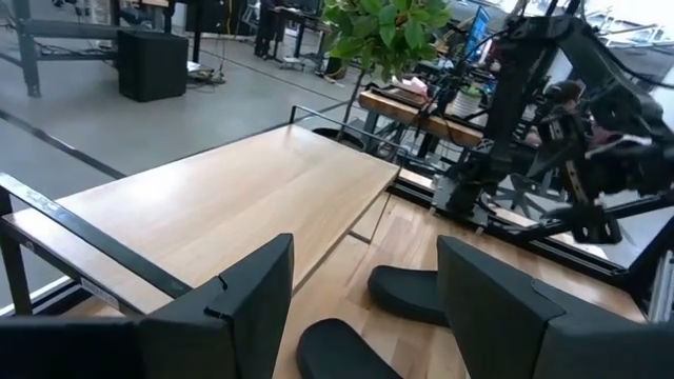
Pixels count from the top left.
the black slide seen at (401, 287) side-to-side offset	right 77 millimeters
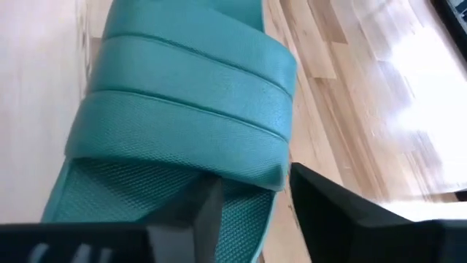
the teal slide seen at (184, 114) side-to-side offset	left 31 millimeters
